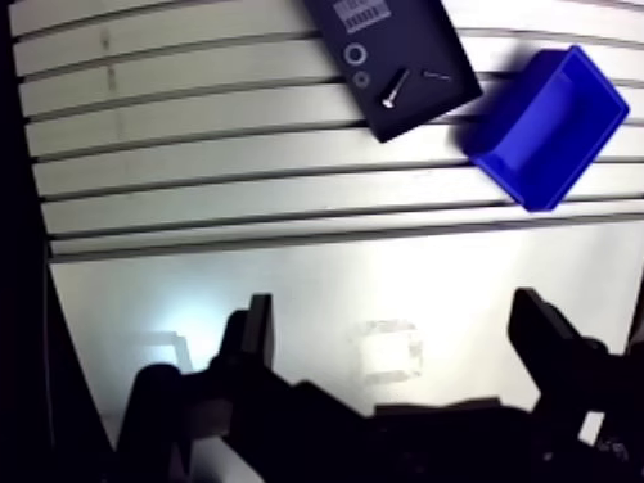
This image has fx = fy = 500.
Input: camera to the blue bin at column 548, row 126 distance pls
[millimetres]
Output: 528 millimetres.
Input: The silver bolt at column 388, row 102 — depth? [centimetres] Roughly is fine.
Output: 49 centimetres.
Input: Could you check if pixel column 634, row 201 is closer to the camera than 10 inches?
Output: No.
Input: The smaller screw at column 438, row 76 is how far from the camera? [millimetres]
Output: 496 millimetres.
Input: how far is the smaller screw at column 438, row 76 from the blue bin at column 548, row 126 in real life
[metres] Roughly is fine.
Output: 0.15 metres.
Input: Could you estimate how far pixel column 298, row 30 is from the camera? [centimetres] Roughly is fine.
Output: 48 centimetres.
